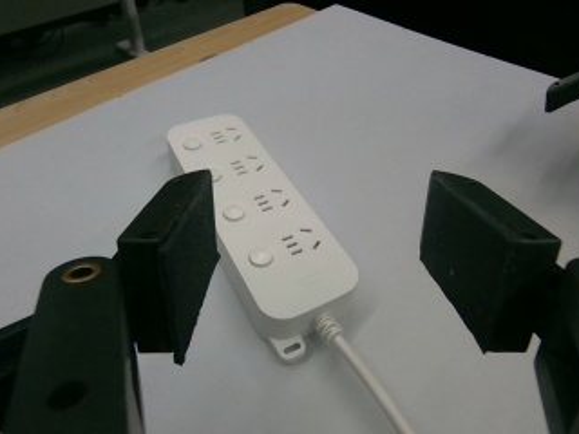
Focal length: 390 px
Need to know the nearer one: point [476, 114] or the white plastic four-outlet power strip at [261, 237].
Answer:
The white plastic four-outlet power strip at [261, 237]
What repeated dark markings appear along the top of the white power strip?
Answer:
Groups of short slots
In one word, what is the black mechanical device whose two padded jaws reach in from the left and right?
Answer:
Gripper
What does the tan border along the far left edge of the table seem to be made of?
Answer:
It seems to be made of wood.
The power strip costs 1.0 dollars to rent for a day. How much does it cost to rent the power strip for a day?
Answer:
1.0 dollars
